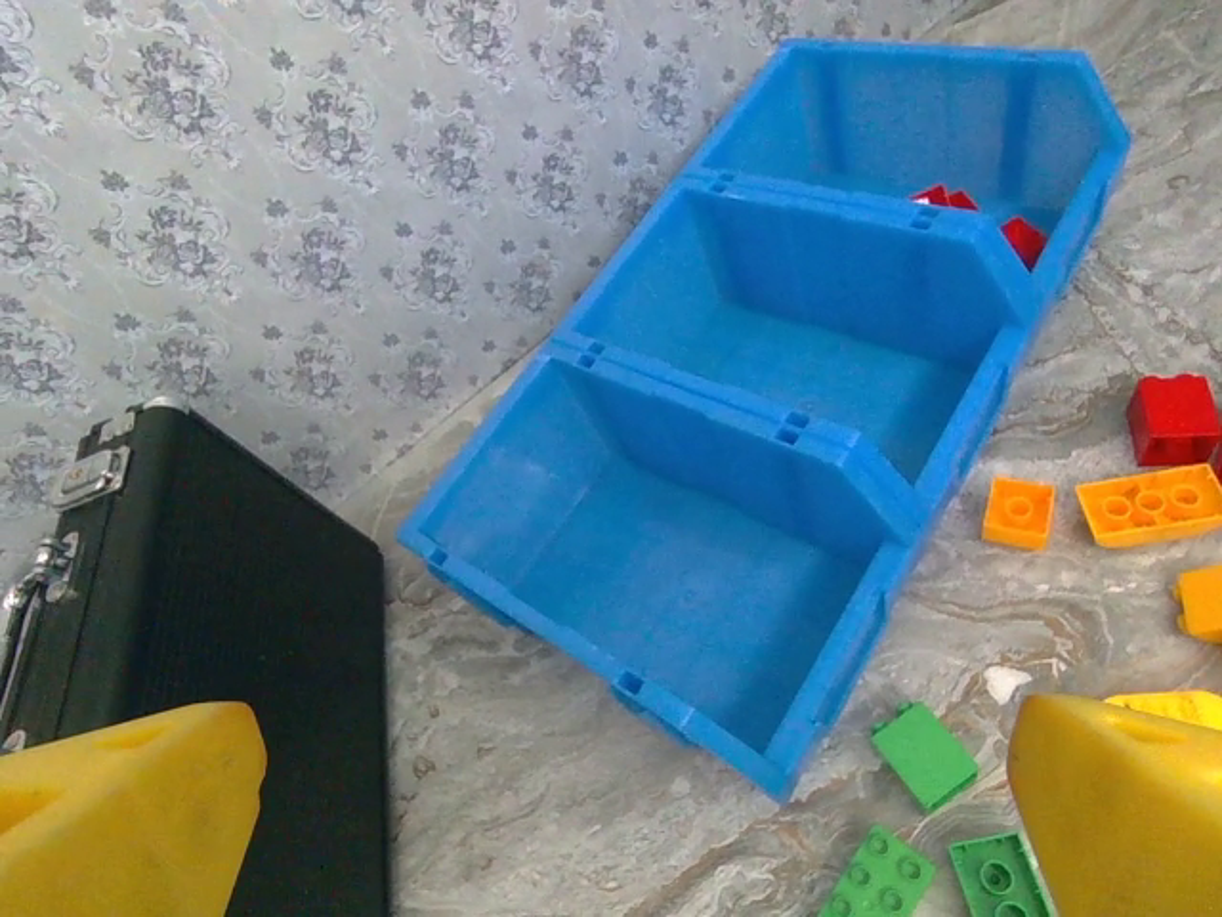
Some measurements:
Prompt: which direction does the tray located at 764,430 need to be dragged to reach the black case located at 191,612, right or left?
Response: left

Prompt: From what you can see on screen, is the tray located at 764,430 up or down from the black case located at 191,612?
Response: up

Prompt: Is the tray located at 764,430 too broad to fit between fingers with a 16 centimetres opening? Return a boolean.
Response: true

